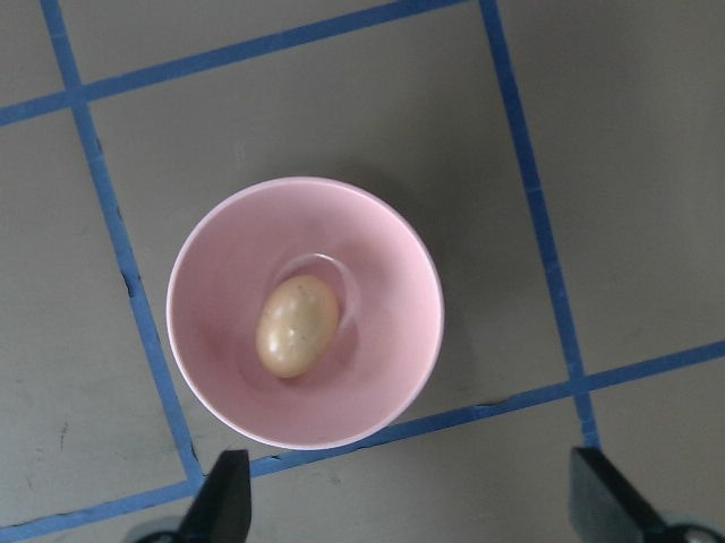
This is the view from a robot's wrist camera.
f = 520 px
Please report the distance between the lens and the small pink bowl at [385, 373]. Answer in cm. Answer in a sentence. I'd say 28.4 centimeters.
From this vantage point, how far off is the tan egg at [297, 327], in cm? Tell me briefly. 27.7 centimeters, roughly.
How far is the surface at [284, 24] from where the picture was taken, in cm? Answer in a sentence. The surface at [284, 24] sits about 29.4 centimeters away.
